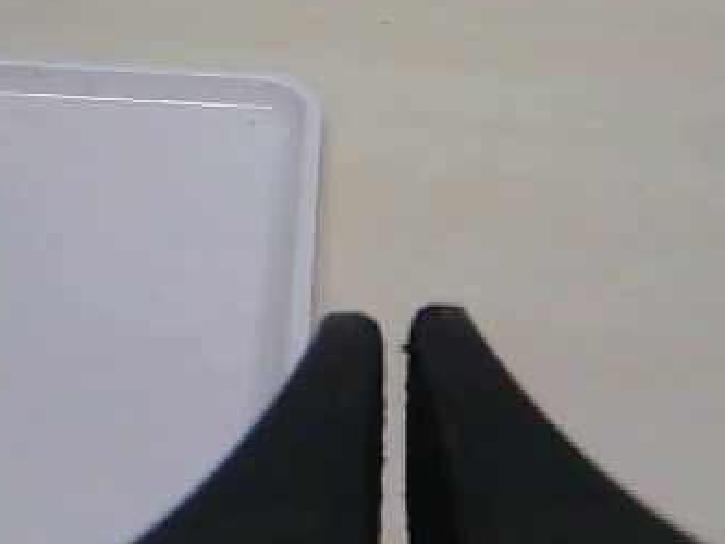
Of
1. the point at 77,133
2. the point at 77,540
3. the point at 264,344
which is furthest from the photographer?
the point at 77,133

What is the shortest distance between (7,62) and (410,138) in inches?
7.53

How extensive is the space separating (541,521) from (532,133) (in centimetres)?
43.9

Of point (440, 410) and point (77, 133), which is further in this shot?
point (77, 133)

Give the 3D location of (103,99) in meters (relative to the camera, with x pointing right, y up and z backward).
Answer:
(-0.120, 0.080, -0.492)

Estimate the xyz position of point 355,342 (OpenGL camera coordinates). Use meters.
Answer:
(-0.001, -0.007, -0.106)

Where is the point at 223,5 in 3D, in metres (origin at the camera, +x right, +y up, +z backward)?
(-0.076, 0.145, -0.573)

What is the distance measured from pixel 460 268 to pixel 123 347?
0.436ft

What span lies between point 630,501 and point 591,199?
39.8 centimetres

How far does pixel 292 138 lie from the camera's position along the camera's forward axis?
1.570 ft

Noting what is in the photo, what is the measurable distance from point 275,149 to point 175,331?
118 millimetres

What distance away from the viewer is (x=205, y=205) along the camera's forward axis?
0.443 meters

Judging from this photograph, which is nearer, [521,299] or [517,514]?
[517,514]

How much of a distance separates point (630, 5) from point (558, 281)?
10.03 inches

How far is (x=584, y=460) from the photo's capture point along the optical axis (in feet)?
0.281

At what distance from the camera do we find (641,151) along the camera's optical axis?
49.7cm

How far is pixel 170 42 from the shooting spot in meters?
0.539

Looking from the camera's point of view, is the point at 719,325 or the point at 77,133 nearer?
the point at 719,325

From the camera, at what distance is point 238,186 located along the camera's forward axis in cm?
45.4

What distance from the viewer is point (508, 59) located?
55.2 centimetres

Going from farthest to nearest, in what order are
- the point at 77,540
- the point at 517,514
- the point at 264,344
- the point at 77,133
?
the point at 77,133
the point at 264,344
the point at 77,540
the point at 517,514

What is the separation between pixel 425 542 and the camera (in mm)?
104

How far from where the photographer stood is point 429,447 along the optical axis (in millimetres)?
97
